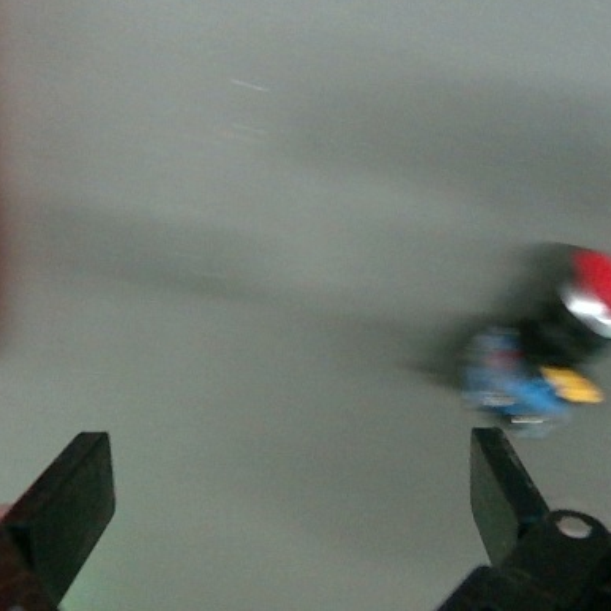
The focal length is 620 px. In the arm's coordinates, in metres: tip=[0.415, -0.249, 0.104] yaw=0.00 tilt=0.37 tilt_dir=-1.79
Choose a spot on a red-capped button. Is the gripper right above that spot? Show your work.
Red-capped button: at (603, 274)
Spot straight below the gripper: (328, 271)
Error right in the image ≈ 0.108 m
Error up in the image ≈ 0.009 m
Image right, in the arm's axes = (cos(yaw), sin(yaw)) = (cos(0.00), sin(0.00)) = (1.000, 0.000)
Image up, in the arm's axes = (-sin(yaw), cos(yaw)) = (0.000, 1.000)
Move = error right * image right + error up * image up = 0.108 * (1.000, 0.000) + 0.009 * (0.000, 1.000) = (0.108, 0.009) m
New position = tip + move = (0.415, -0.249) + (0.108, 0.009) = (0.523, -0.240) m
Distance to move = sqrt(0.108^2 + 0.009^2) = 0.108 m
Lined up (within 0.02 m)? 0.108 >= 0.02, so no
